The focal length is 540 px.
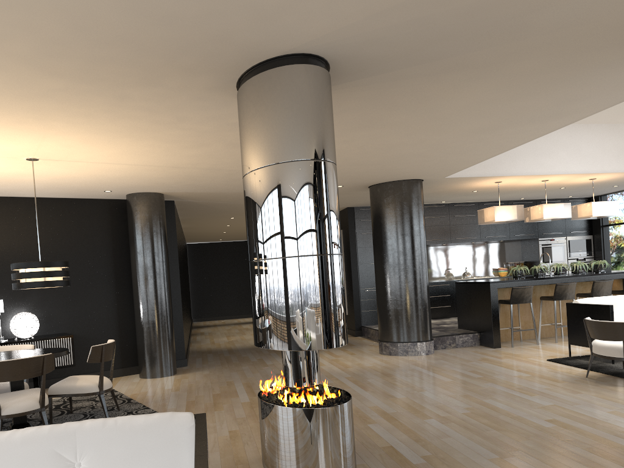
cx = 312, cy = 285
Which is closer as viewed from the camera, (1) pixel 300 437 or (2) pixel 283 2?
(2) pixel 283 2

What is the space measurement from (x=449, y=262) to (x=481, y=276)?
0.88m

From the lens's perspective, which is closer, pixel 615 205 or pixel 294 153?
pixel 294 153

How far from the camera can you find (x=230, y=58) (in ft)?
10.9

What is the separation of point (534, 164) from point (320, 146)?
6497mm

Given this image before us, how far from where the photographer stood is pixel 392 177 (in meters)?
7.99

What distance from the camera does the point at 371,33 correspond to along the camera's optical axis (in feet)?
10.2

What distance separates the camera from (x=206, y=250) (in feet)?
61.5

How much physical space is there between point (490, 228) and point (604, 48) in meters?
8.62

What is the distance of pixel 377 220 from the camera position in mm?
8594

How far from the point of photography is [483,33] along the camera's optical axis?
3.22 m

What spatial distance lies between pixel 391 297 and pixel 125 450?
658 centimetres

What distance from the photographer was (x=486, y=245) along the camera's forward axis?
41.6 feet

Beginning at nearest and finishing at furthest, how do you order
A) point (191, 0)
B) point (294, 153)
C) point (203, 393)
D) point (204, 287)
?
point (191, 0)
point (294, 153)
point (203, 393)
point (204, 287)

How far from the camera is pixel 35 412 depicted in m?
4.86

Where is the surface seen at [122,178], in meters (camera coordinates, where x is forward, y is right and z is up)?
(6.76, -2.38, 1.35)

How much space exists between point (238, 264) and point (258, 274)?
1556 cm

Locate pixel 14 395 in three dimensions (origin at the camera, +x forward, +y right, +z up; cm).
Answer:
(497, -274, -101)

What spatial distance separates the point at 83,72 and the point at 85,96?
0.46 m

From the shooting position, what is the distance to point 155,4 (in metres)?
2.63

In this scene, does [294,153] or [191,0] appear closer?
[191,0]

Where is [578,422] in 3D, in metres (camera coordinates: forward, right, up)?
(4.45, 2.20, -1.13)

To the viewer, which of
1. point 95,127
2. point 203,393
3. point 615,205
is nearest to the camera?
point 95,127
